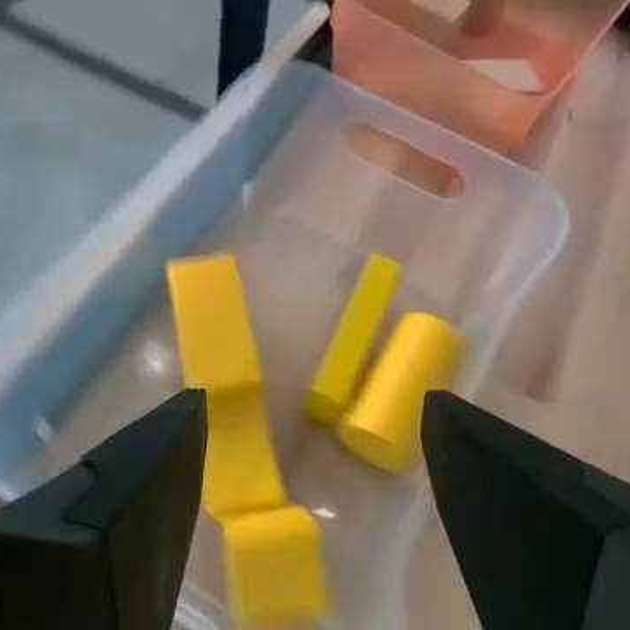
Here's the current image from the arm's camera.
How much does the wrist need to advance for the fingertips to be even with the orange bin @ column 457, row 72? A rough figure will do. approx. 0.21 m
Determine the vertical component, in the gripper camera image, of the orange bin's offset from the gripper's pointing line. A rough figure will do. up 0.08 m
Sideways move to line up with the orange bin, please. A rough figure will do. right 0.08 m
